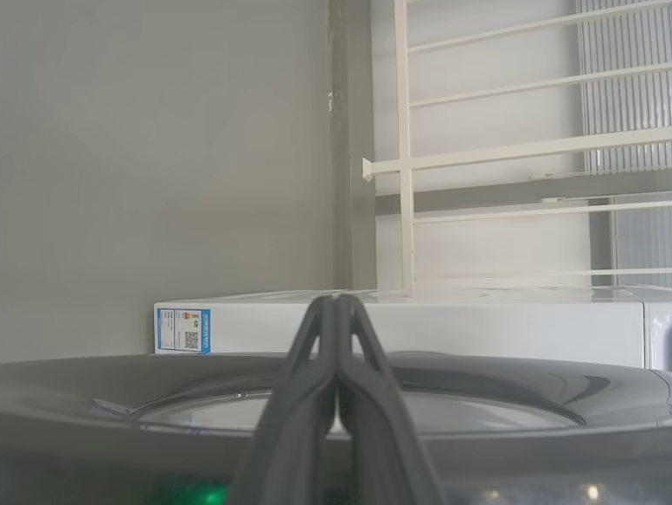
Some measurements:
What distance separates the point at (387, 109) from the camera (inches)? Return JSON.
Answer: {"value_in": 51.5}
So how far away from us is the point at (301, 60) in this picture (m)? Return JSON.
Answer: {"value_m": 1.101}
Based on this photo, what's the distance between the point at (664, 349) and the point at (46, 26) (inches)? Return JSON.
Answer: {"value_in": 30.7}
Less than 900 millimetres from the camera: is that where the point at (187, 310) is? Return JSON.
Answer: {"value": true}
